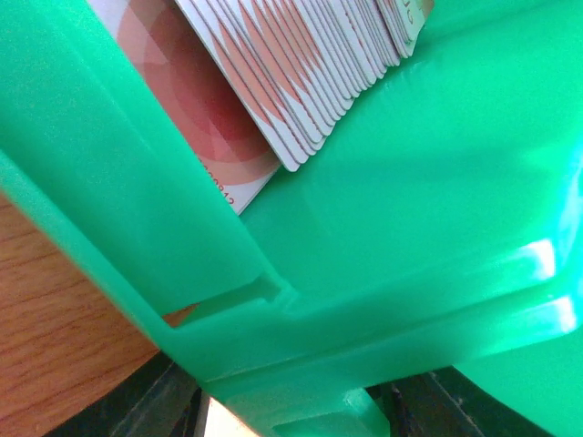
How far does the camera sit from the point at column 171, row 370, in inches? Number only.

2.8

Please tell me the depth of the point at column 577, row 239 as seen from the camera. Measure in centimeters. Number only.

5.1

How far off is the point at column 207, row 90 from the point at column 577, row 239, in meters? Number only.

0.083

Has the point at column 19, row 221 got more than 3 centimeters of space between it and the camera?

Yes.

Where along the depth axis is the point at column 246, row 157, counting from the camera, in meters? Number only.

0.102

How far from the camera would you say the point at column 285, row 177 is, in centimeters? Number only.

10.9

